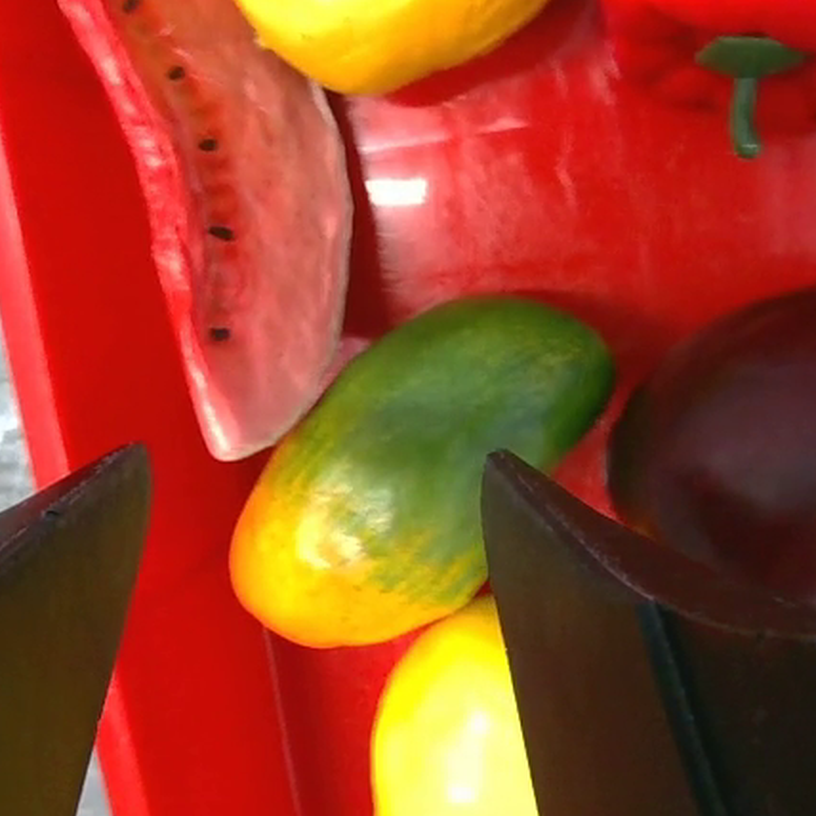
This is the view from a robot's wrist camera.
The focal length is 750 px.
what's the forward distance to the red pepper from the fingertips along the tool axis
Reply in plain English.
Around 57 mm to go.
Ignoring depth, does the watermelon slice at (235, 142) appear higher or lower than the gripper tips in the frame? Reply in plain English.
The watermelon slice at (235, 142) is higher in the frame.
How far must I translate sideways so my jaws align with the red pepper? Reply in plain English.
75 mm to the right, more or less.
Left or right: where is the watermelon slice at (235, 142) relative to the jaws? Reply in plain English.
Left for the watermelon slice.
